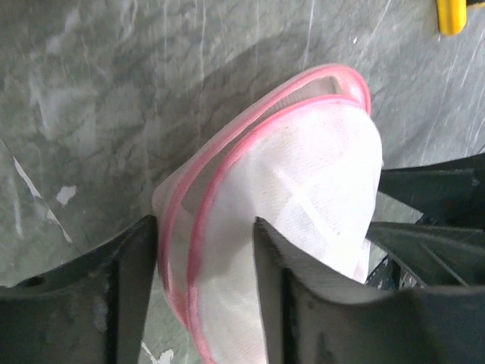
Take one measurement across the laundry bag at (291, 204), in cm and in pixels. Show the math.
Actual span ≈ 14.0 cm
Edge pixels: (170, 306), (377, 134)
Apparent span = √((377 - 170)² + (306 - 134)²) = 269 px
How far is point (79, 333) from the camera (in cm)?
6.4
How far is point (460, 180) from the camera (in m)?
0.229
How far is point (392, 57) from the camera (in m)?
0.252
